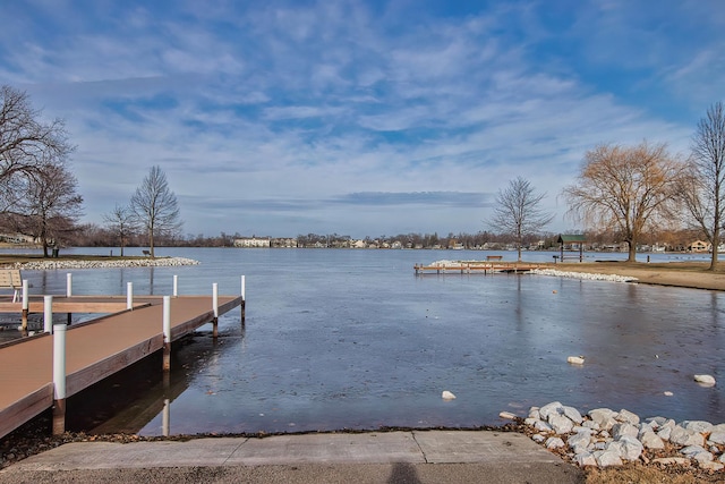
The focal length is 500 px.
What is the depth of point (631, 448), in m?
4.842
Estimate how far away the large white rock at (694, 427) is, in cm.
556.6
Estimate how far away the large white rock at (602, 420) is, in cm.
602.3
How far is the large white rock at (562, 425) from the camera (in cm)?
584.8
